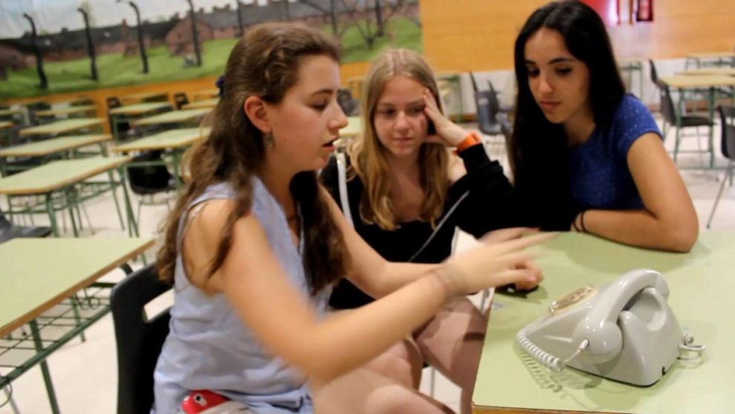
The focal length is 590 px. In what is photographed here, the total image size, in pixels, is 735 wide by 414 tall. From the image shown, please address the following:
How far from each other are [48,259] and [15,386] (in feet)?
3.95

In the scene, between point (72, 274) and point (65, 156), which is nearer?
point (72, 274)

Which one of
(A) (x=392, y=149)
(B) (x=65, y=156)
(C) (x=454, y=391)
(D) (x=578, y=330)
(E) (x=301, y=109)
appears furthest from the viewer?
(B) (x=65, y=156)

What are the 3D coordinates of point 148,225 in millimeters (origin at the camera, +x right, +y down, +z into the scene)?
(-1868, 157, 5055)

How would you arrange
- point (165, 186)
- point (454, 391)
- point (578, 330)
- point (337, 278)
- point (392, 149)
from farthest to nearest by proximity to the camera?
point (165, 186) > point (454, 391) > point (392, 149) > point (337, 278) > point (578, 330)

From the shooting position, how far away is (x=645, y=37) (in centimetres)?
767

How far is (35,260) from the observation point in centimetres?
182

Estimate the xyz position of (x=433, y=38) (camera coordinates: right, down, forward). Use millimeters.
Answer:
(950, -2399, 8469)

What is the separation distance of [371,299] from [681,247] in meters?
0.76

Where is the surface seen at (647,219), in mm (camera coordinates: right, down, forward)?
(641, 28, 1357)

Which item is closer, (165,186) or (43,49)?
(165,186)

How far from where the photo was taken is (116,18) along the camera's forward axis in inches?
386

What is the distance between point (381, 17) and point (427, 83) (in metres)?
7.27

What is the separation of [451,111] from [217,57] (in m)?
4.01

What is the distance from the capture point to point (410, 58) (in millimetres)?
1636

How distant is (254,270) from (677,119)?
4852 mm

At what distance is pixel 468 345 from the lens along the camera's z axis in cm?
144

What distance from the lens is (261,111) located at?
1.09 metres

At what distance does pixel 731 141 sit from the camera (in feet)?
11.1

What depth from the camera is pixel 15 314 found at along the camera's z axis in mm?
1424

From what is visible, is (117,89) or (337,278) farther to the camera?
(117,89)

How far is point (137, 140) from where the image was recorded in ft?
15.0

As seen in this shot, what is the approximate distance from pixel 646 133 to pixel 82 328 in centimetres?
168
